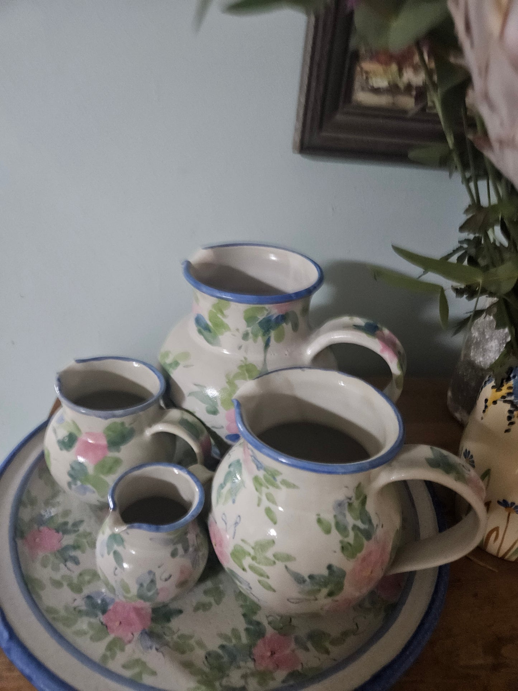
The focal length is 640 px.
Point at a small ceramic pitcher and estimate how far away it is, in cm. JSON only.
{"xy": [327, 502], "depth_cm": 36.4}
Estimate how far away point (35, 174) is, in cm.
53.6
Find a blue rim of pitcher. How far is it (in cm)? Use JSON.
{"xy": [323, 466], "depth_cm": 34.6}
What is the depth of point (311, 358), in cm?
46.7
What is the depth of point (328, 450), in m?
0.442
